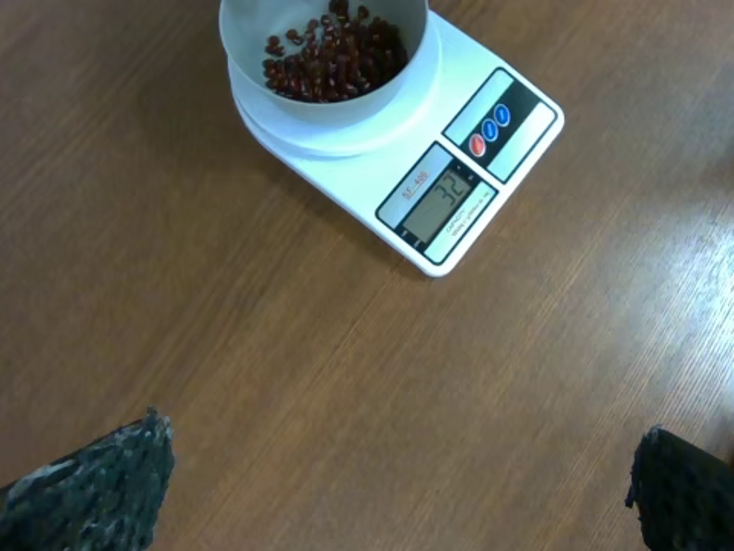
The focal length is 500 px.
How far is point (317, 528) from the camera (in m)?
0.304
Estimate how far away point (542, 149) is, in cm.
34.6
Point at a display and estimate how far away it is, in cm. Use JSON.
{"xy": [448, 192], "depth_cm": 33.3}
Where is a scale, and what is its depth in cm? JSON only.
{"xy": [421, 169], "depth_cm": 33.3}
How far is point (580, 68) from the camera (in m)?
0.376
